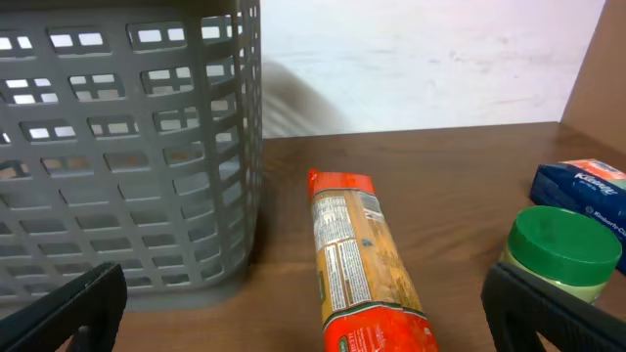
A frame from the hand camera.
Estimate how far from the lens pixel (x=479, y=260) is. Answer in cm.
33.0 centimeters
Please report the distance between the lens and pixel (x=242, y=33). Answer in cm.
20.7 centimeters
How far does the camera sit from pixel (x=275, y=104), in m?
0.605 meters
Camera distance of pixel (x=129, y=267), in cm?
24.9 centimeters
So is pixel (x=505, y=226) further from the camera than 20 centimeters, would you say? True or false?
true
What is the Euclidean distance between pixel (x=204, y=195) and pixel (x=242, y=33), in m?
0.112 meters
